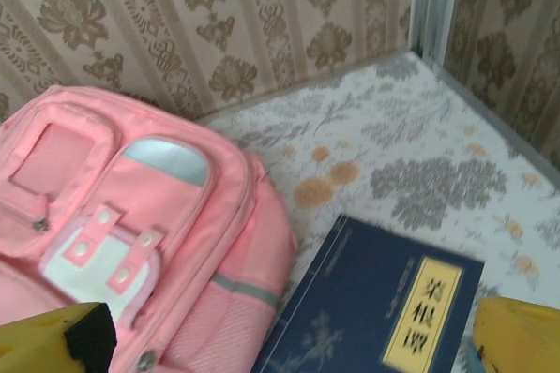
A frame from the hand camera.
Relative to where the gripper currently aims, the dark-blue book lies 7.0 centimetres to the right and 15.3 centimetres down.
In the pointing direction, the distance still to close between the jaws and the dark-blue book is 13.6 centimetres.
